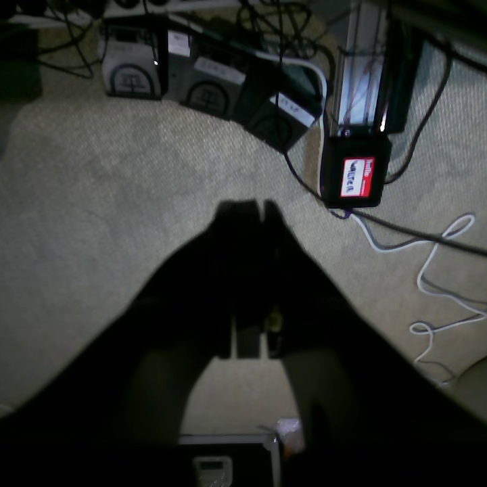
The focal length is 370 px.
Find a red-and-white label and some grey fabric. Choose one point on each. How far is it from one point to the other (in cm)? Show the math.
Red-and-white label: pixel (356, 166), depth ~ 62.1 cm
Grey fabric: pixel (112, 176), depth ~ 67.5 cm
Offset across the image ~ 43.1 cm
Depth offset = 67.5 - 62.1 = 5.4 cm
Distance = sqrt(offset across the image**2 + depth offset**2) = sqrt(43.1**2 + 5.4**2) = 43.4 cm
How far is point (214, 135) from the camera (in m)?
0.624
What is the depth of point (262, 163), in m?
0.652
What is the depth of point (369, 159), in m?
0.615
